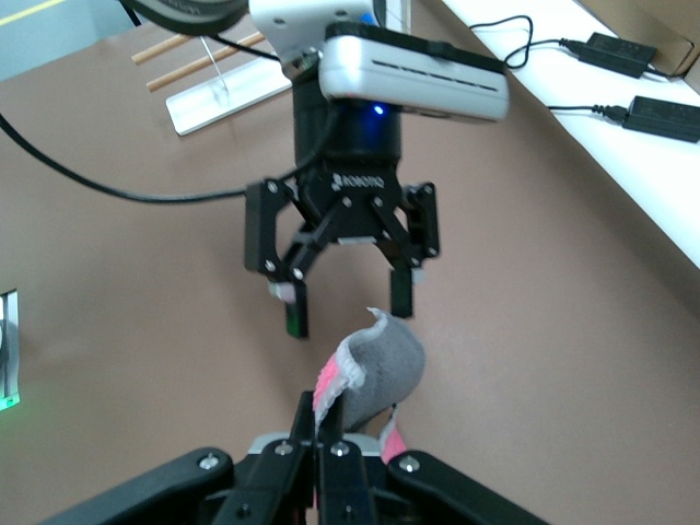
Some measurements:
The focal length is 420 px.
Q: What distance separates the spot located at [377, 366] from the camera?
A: 7.4 in
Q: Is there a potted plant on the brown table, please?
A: No, there is no potted plant on the table.
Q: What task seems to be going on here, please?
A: Two robot grippers seem to be handling a grey and pink piece of fabric above a brown table.
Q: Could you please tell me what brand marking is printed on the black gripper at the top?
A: ROBOTIQ
